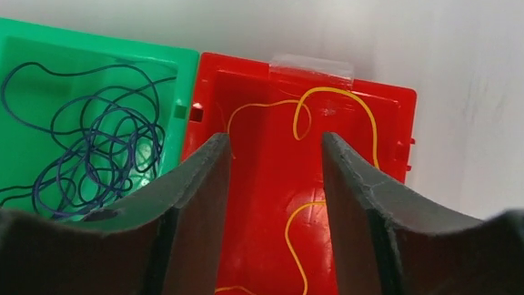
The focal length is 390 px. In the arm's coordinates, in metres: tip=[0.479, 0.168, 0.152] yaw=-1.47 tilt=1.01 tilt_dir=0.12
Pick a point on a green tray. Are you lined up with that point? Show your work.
Green tray: at (8, 153)
Spot straight below the gripper: (281, 141)
Gap right in the image ≈ -0.165 m
Gap up in the image ≈ -0.008 m
Image right, in the arm's axes = (cos(yaw), sin(yaw)) = (cos(-1.47), sin(-1.47)) = (0.101, -0.995)
Image up, in the arm's axes = (-sin(yaw), cos(yaw)) = (0.995, 0.101)
Move = gap right · image right + gap up · image up = -0.165 · (0.101, -0.995) + (-0.008) · (0.995, 0.101) = (-0.025, 0.163) m
Goal = tip + move = (0.479, 0.168) + (-0.025, 0.163) = (0.454, 0.331) m
Distance to move = √((-0.025)² + 0.163²) = 0.165 m
Lined up (within 0.02 m)? 0.165 ≥ 0.02, so no
